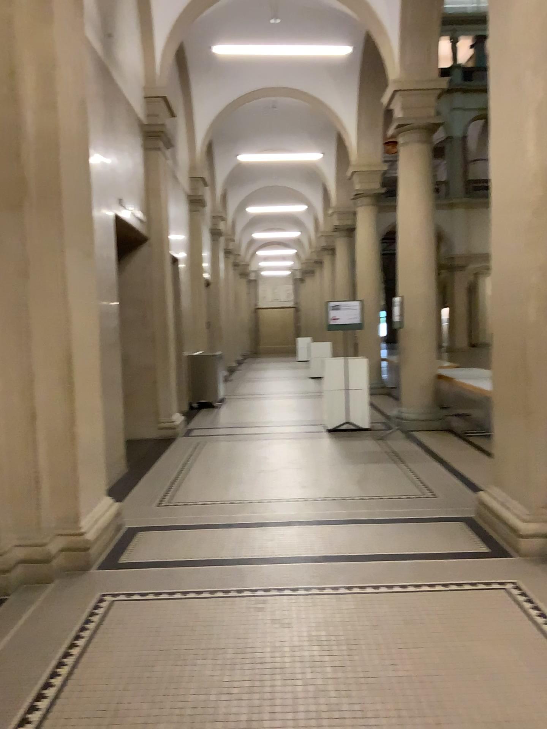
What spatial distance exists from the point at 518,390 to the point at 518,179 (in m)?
1.35

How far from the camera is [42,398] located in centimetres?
376

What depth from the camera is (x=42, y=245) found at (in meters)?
3.78

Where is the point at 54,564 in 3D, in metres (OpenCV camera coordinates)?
(-1.34, 1.23, 3.70)

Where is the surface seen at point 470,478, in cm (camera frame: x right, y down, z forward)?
(156, 92, 484)

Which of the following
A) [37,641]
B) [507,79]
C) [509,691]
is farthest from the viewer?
[507,79]

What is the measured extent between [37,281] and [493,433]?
324 cm

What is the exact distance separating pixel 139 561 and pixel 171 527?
641 millimetres

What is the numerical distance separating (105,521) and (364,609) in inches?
80.5

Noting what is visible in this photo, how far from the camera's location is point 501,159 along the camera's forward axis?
3.87 m

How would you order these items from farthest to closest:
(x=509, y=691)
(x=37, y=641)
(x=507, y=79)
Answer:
(x=507, y=79) > (x=37, y=641) > (x=509, y=691)

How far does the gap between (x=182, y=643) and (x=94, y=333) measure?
212cm

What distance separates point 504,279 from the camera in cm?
400

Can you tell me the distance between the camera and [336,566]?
369 centimetres

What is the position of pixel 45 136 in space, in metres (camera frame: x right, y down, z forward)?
(-1.42, -1.40, 3.77)

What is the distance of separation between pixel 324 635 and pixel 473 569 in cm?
117

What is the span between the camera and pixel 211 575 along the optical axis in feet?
11.9

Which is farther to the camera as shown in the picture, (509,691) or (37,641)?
(37,641)

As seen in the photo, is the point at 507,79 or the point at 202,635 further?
the point at 507,79

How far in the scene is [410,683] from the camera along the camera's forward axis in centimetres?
251

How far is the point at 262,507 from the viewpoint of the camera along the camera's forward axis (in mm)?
4891

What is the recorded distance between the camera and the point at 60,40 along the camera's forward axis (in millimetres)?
3764
